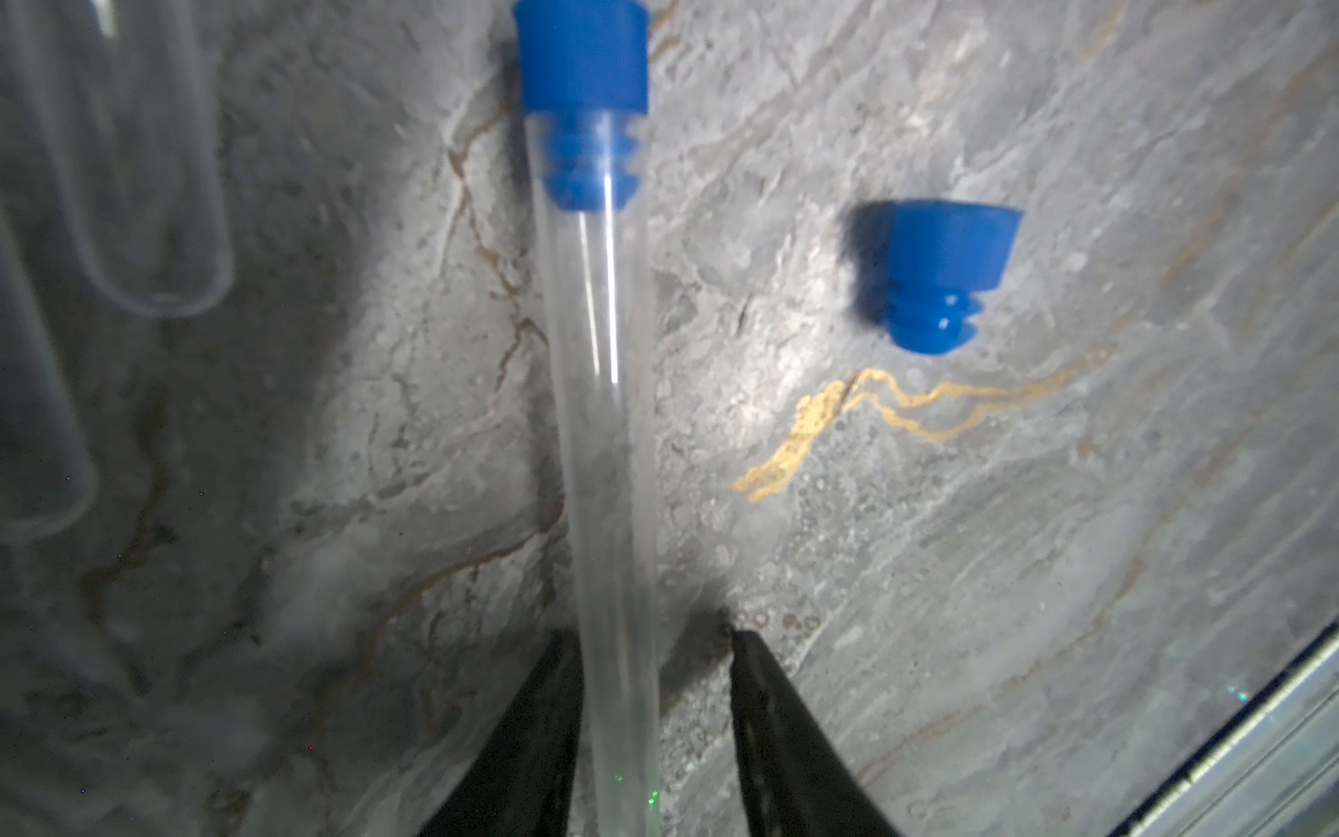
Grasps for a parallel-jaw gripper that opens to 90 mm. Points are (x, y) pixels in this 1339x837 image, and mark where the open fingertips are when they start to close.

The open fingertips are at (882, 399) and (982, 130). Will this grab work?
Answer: Yes

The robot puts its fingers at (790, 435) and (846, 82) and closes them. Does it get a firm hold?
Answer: No

